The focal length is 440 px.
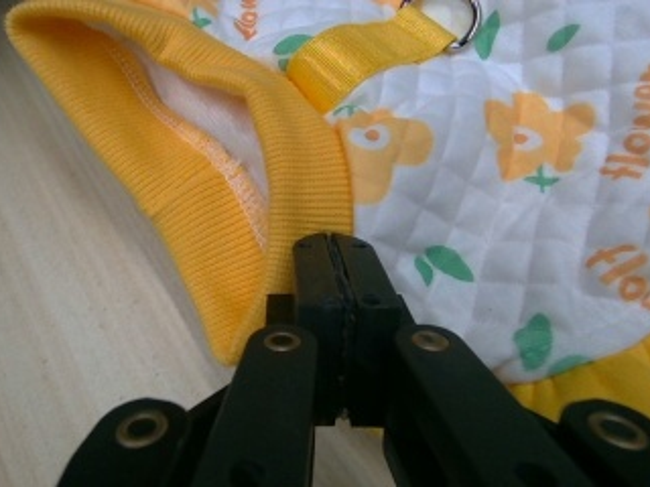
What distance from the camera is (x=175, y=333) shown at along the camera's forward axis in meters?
0.12

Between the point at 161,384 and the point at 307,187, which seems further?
the point at 161,384

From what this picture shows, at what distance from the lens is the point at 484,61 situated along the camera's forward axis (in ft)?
0.46

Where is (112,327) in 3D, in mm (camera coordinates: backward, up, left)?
(-126, -25, 63)

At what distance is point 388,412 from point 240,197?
0.180ft

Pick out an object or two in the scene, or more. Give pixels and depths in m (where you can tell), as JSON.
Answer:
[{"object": "metal ring", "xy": [451, 15]}, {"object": "ribbed yellow collar", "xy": [208, 171], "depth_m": 0.102}]

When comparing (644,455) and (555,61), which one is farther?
(555,61)

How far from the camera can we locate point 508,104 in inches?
5.18

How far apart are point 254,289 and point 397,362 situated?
1.52 inches

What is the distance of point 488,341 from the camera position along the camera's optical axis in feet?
0.31

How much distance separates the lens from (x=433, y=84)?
125 millimetres

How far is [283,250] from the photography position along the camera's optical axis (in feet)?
0.30

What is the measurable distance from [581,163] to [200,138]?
3.56 inches

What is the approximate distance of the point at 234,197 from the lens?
0.328ft

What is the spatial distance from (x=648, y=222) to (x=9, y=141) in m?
0.20

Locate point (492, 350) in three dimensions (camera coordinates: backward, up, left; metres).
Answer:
(-0.095, -0.022, -0.035)

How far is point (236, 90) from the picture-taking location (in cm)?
9.6

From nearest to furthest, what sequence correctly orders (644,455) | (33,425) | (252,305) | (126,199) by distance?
(644,455)
(252,305)
(33,425)
(126,199)
